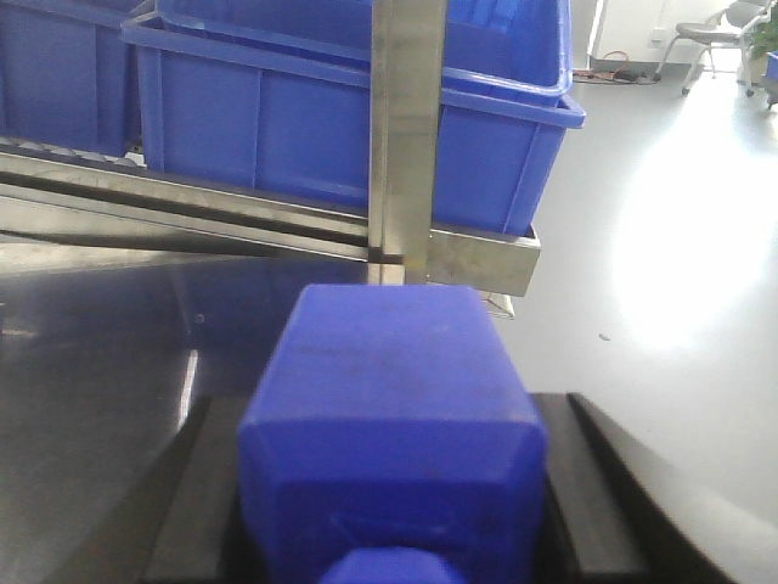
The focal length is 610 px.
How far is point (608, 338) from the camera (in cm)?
169.5
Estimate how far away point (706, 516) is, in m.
0.074
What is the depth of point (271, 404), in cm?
8.1
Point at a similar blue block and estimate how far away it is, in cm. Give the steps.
Location: (393, 432)
Endpoints: (240, 434), (545, 434)
Apparent size = 545 - 240 = 305 px
Real size: about 3.9 cm
Depth = focal length * real size / apparent size = 610 * 3.9 / 305 = 7.8 cm
